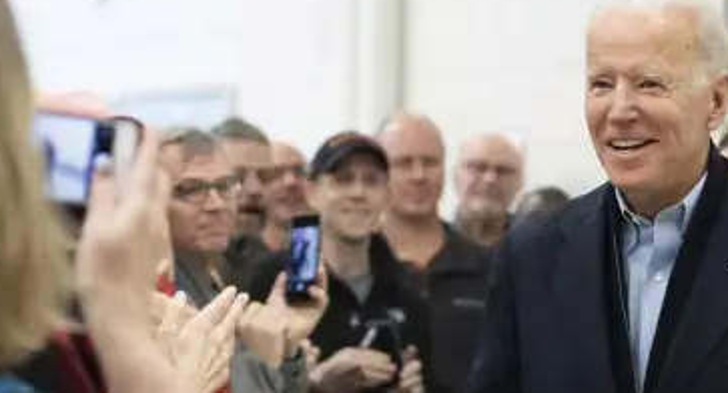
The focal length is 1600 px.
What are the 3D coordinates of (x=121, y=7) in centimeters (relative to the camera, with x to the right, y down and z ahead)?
(-109, -85, 716)

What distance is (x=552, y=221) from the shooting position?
2206 millimetres

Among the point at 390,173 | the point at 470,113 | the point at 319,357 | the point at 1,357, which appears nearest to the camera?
the point at 1,357

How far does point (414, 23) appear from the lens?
19.4 feet

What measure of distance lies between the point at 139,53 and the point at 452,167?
196 cm

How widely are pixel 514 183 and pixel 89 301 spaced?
415 centimetres

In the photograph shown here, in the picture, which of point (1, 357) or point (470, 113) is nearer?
point (1, 357)

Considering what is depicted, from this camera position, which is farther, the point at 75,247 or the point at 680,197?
the point at 680,197

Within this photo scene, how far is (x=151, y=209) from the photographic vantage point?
1.09 m

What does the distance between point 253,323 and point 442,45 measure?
11.3ft

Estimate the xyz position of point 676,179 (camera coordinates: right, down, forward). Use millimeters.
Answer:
(396, -21, 2047)

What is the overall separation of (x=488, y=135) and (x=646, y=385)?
10.7 feet

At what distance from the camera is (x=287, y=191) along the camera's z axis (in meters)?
4.95

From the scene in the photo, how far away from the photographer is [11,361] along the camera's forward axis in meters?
0.99

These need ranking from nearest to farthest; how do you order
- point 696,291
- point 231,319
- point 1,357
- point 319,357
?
point 1,357 → point 231,319 → point 696,291 → point 319,357

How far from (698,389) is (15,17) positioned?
1181 mm

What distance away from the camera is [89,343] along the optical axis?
117 centimetres

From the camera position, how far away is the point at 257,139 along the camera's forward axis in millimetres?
4701

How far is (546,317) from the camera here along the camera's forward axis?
6.95ft

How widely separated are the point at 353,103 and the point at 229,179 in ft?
8.40

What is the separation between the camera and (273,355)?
2.51 m

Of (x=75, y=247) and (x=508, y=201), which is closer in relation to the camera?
(x=75, y=247)

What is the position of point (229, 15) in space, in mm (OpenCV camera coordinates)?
(-558, -753, 6641)
